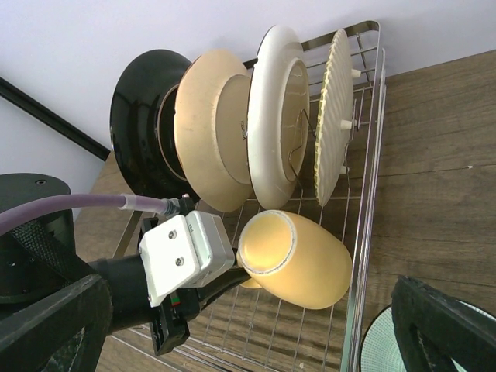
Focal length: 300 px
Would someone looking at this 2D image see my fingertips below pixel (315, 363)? No
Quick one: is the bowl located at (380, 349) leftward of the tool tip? No
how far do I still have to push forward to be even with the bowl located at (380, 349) About 9.0cm
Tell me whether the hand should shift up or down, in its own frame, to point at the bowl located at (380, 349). Down
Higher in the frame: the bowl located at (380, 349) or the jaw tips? The jaw tips
